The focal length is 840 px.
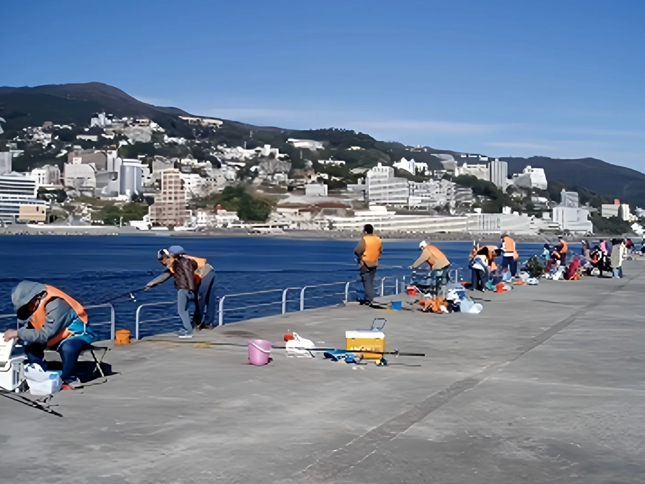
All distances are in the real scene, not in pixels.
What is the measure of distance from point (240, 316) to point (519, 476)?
25.4 m

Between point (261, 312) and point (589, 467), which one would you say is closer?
point (589, 467)

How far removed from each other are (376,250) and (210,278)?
533cm

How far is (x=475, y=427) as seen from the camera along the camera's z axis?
714 cm

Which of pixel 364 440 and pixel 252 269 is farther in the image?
pixel 252 269

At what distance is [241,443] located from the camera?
6586 millimetres

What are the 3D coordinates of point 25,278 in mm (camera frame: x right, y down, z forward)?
(-19350, 2371, 55039)

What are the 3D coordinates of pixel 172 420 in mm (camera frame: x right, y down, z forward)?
(-1303, 1550, 7320)

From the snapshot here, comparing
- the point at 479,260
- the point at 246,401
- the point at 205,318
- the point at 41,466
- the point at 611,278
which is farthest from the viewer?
the point at 611,278

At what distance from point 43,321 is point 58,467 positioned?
2780 millimetres

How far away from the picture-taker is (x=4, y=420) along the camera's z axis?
717 centimetres

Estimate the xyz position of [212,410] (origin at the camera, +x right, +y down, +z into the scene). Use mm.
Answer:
(-1008, 1542, 7730)

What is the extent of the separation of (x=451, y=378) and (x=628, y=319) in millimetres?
8087

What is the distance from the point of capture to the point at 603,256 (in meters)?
30.9

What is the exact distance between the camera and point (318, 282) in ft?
174

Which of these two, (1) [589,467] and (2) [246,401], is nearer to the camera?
(1) [589,467]

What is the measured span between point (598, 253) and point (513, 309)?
14.8 metres

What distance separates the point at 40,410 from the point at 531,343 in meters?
7.68

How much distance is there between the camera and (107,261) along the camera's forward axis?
76893mm

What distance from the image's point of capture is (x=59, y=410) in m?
7.59

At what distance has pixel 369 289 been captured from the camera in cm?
1820

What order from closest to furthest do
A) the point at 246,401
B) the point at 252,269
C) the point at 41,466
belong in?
the point at 41,466 → the point at 246,401 → the point at 252,269

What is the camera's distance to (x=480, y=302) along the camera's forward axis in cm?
1945
